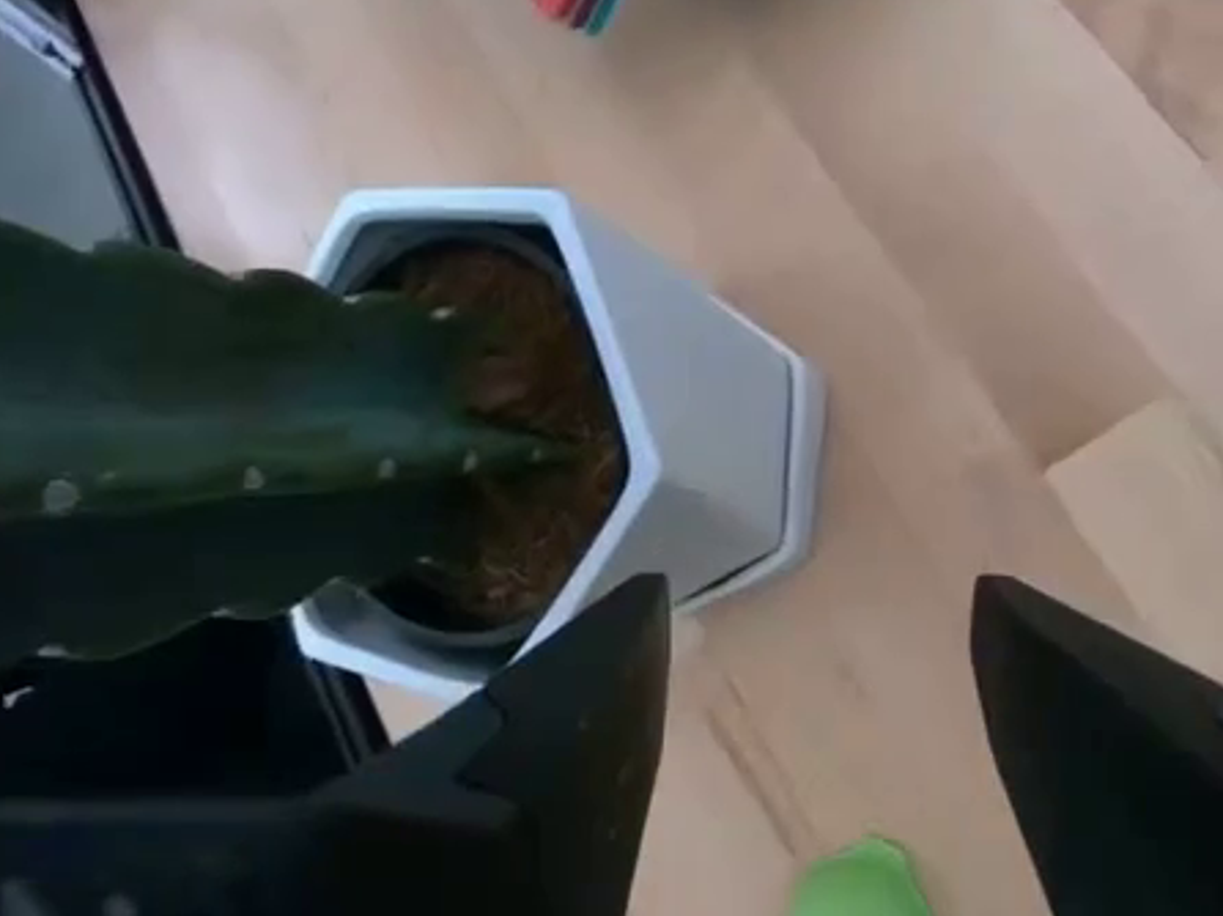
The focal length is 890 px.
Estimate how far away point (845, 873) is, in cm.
31.0
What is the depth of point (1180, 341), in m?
0.27
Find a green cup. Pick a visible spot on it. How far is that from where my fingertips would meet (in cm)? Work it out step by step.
Where the fingertips would meet: pixel (832, 602), depth ≈ 10.9 cm
Green cup: pixel (865, 903), depth ≈ 30.1 cm
Ahead = object depth − fingertip depth = 30.1 − 10.9 = 19.2 cm
Right of the fingertips ≈ 3.0 cm
Down from the fingertips ≈ 13.6 cm
Distance = √(ahead² + right² + down²) = √(19.2² + 3.0² + 13.6²) = 23.7 cm
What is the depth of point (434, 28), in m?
0.42
